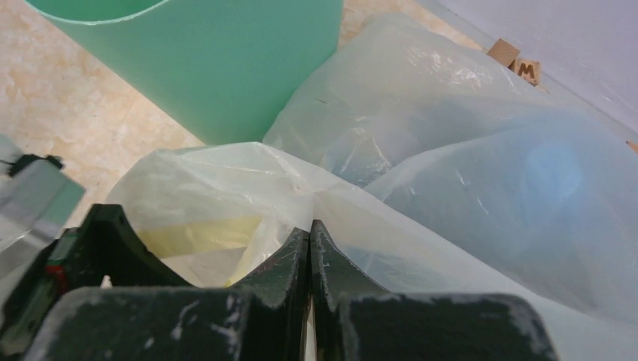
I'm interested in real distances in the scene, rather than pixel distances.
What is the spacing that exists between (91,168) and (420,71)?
1.305ft

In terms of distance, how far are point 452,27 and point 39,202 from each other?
0.475 m

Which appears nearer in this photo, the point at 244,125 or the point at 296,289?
the point at 296,289

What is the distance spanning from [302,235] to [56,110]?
46.1 centimetres

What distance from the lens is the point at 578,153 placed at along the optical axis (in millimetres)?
258

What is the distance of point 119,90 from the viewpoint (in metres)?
0.422

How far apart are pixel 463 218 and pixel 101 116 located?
43.8 cm

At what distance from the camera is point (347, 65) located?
31.1cm

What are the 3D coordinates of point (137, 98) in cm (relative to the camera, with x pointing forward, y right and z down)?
(41.9, -23.6, -11.0)

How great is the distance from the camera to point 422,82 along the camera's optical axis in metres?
0.302

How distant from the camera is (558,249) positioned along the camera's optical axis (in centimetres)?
25.0

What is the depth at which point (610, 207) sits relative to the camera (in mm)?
250

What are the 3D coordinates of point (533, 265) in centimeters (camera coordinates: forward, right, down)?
(25.0, 16.7, 6.4)

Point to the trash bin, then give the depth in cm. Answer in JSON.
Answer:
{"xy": [225, 67], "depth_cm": 20.9}

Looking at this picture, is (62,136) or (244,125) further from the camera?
(62,136)

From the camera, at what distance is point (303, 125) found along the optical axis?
0.974 ft

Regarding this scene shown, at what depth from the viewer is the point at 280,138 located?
0.970 ft

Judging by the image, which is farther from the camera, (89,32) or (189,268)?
(189,268)
